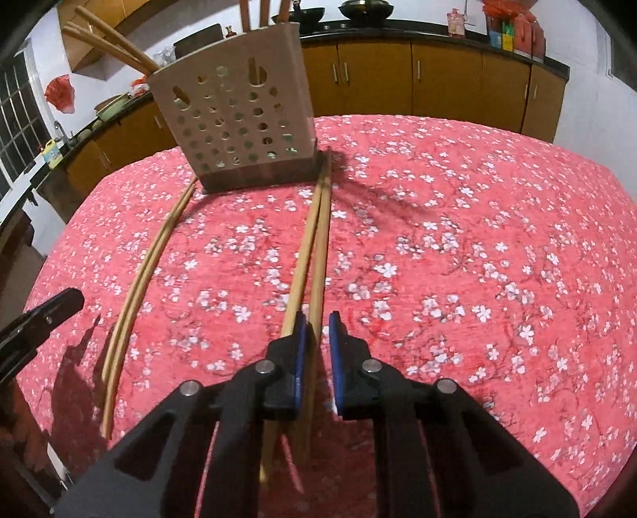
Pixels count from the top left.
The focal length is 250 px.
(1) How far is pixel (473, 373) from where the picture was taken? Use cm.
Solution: Its depth is about 10.1cm.
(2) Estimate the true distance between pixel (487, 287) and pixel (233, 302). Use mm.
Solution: Roughly 166mm.
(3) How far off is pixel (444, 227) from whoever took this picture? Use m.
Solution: The camera is 0.163m from pixel (444, 227).
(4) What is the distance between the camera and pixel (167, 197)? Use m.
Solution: About 0.259m from the camera.
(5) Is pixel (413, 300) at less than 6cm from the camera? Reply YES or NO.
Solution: NO
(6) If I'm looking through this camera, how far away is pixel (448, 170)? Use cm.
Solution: Looks like 20.6cm.
